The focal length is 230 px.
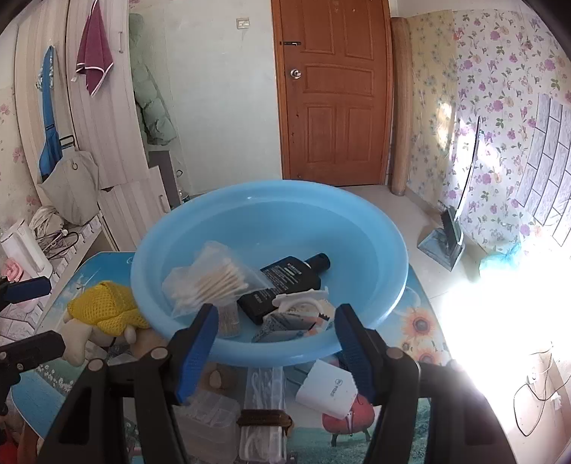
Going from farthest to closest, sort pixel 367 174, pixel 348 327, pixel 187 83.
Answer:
1. pixel 367 174
2. pixel 187 83
3. pixel 348 327

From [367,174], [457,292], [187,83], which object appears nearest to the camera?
[457,292]

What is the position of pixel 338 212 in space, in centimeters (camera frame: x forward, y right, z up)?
(27.9, 6.5, 2.4)

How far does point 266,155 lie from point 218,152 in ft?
1.10

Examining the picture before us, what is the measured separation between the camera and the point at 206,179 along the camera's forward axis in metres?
1.59

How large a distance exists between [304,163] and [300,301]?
1.57m

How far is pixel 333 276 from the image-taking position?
26.8 centimetres

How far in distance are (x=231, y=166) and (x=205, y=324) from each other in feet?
5.28

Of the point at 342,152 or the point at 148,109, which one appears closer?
the point at 148,109

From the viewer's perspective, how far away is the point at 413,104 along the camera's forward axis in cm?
133.2

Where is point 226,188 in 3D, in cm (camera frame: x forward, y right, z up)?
(30.1, -7.9, 5.8)

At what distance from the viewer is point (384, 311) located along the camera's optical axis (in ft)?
0.43

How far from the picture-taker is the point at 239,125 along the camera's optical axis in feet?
4.66

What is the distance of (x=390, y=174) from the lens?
5.828 feet

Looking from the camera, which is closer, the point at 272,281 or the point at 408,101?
the point at 272,281

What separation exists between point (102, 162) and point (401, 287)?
3.483 ft

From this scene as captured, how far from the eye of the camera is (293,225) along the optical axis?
31.4 cm

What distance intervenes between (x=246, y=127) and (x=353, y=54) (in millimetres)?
942

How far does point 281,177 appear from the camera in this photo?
1691mm

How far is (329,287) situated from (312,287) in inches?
0.99

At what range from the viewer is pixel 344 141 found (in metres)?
1.60

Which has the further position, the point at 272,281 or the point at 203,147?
the point at 203,147

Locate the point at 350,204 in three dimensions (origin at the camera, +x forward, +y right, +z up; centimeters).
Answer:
(26.7, 7.6, 3.4)
